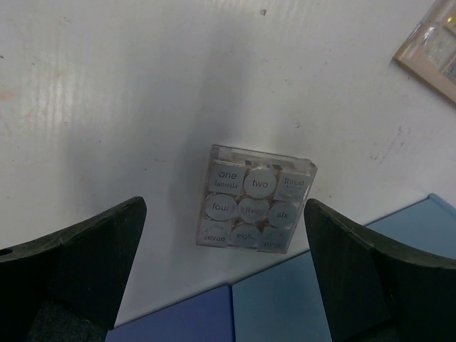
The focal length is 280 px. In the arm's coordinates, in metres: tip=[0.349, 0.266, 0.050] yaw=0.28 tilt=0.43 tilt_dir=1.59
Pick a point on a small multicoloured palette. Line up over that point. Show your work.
Small multicoloured palette: pixel (255, 190)
Where the gripper would land: (220, 182)
Offset right in the picture ~ 0.021 m
Offset up in the picture ~ -0.006 m
Picture right, in the arm's axes = (cos(yaw), sin(yaw)) = (cos(0.28), sin(0.28)) = (0.961, 0.276)
Picture up, in the arm's axes = (-sin(yaw), cos(yaw)) = (-0.276, 0.961)
Move = offset right * picture right + offset up * picture up = 0.021 * (0.961, 0.276) + (-0.006) * (-0.276, 0.961) = (0.022, 0.000) m
Target = tip + move = (0.349, 0.266) + (0.022, 0.000) = (0.371, 0.266) m
Length of the move = sqrt(0.022**2 + 0.000**2) = 0.022 m
Already lined up (within 0.02 m)? 0.022 >= 0.02, so no
